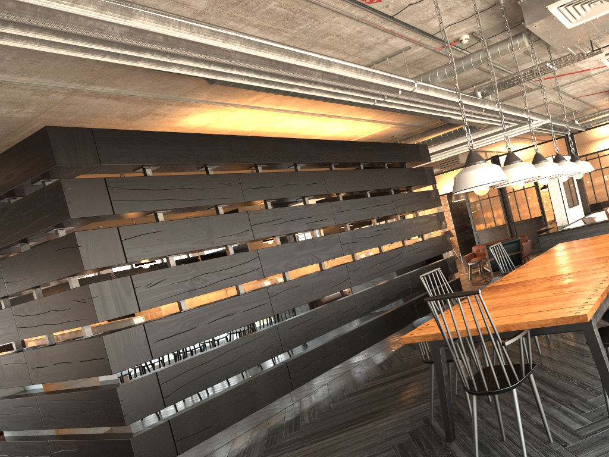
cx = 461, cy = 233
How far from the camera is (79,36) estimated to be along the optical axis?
2.48 meters

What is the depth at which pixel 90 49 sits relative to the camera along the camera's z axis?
264 centimetres

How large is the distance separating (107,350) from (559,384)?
10.9 feet

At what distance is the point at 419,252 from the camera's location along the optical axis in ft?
24.5

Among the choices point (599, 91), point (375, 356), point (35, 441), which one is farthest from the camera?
point (599, 91)

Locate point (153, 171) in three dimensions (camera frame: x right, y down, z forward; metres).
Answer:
(-2.71, -0.55, 4.36)

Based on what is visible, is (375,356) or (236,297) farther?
(375,356)

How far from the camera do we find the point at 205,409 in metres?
4.11

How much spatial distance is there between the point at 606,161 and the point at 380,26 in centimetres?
954

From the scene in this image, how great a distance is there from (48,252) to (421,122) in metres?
5.47

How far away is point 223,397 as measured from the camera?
168 inches

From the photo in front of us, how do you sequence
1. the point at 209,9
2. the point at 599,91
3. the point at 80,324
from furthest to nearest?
the point at 599,91 → the point at 80,324 → the point at 209,9

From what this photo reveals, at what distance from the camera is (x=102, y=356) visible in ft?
11.8

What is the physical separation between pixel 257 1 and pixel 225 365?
299 centimetres

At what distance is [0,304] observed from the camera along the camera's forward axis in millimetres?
7576

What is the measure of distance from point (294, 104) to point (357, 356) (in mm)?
3008

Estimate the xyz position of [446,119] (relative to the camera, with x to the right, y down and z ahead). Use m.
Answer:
(-0.21, -1.58, 6.84)

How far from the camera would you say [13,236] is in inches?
154

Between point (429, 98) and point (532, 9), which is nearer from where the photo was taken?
point (532, 9)

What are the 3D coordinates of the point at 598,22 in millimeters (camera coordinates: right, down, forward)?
(1267, -1960, 4593)

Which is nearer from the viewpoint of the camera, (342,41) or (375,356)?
(342,41)

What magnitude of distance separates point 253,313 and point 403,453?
2272mm

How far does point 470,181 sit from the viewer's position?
9.42 ft
